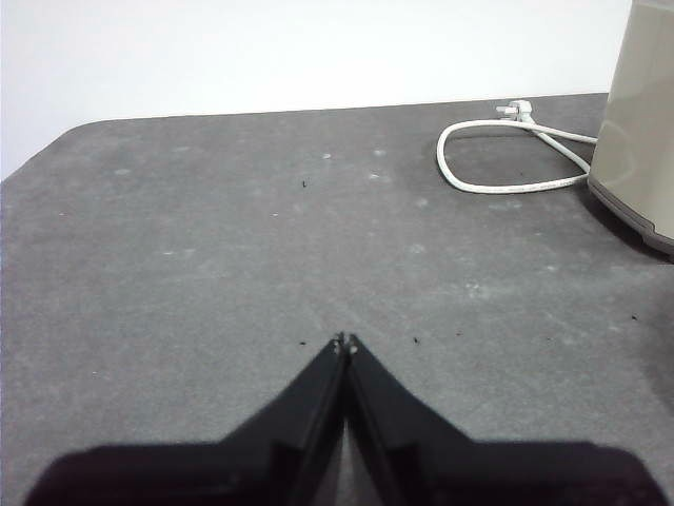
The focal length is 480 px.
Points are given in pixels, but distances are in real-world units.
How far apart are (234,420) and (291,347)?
61 mm

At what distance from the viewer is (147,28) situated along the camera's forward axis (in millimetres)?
680

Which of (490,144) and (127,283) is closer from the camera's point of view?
(127,283)

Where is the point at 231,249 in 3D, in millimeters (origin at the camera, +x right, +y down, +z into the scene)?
(-98, -3, 410)

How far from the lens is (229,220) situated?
0.45m

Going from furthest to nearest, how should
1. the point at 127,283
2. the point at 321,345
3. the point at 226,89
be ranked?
the point at 226,89
the point at 127,283
the point at 321,345

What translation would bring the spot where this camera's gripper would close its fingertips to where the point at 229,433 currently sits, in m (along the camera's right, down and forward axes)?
(-0.061, 0.068, 0.120)

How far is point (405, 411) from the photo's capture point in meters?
0.09

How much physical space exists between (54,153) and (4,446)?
48.5 centimetres

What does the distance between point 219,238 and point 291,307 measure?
123mm

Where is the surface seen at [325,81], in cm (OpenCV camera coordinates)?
(-2.9, -26.5, 74.0)

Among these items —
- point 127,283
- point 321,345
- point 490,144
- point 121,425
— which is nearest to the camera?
point 121,425

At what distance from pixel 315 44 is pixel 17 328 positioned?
55.3 centimetres

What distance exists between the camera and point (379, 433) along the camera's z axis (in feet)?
0.27

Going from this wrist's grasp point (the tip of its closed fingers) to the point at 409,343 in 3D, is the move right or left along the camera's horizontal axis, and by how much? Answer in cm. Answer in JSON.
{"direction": "right", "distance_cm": 4.1}

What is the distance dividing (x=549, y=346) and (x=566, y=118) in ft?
1.58

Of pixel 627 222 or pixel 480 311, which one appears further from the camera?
pixel 627 222

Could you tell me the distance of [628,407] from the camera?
259 mm

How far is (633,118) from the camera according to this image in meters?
0.37

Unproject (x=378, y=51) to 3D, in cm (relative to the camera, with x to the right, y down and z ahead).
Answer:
(5.1, -30.4, 72.2)

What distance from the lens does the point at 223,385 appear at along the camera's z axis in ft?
0.93

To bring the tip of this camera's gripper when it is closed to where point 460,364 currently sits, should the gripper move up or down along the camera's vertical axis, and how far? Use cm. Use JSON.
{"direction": "down", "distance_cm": 4.0}

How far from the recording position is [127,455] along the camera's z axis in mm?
56

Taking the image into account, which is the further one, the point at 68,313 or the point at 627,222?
the point at 627,222

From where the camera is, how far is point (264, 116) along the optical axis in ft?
2.40

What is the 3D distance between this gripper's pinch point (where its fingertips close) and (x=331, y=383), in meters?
0.03

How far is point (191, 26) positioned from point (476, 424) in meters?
0.66
